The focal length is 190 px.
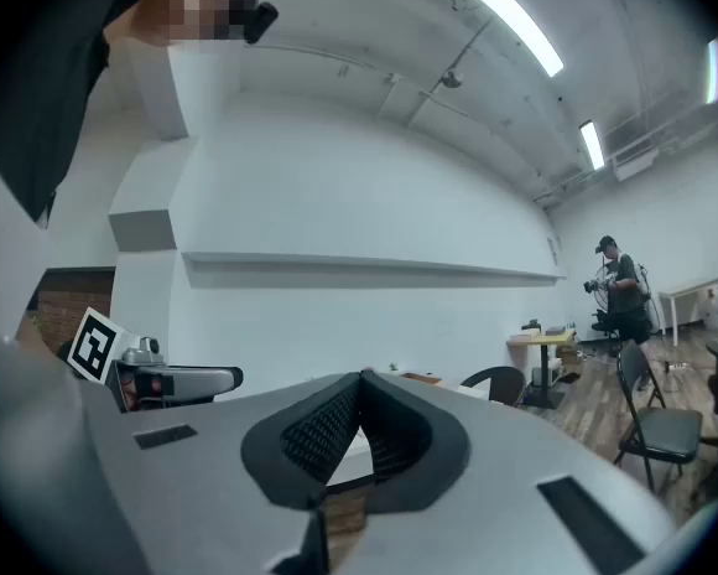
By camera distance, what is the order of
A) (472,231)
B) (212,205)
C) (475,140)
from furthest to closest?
(475,140)
(472,231)
(212,205)

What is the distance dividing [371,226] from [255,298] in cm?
81.4

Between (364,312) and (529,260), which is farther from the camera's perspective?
(529,260)

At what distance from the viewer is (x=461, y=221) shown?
4.943 ft

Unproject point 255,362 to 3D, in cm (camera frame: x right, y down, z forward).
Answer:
(-55.1, 40.3, 89.6)

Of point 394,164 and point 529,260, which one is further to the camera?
point 529,260

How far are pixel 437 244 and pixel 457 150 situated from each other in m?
1.655

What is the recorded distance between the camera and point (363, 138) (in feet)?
4.342

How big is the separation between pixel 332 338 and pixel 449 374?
0.965m

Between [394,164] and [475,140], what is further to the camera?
[475,140]

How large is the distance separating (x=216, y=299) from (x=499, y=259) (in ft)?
7.703

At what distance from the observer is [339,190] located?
1.121 m

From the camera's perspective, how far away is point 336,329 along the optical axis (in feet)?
3.571

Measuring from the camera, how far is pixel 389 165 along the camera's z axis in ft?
4.406

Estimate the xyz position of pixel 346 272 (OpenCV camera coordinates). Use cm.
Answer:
(-8.3, -9.8, 118.7)

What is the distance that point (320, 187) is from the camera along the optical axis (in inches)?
42.28

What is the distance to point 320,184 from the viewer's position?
3.545ft

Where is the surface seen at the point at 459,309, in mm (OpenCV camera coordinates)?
(852, 188, 1471)

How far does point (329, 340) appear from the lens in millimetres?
1062

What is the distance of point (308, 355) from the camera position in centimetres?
100.3

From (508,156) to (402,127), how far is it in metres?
1.706

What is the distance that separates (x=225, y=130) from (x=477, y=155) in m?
2.848

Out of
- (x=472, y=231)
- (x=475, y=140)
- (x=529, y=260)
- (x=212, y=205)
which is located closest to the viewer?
(x=212, y=205)
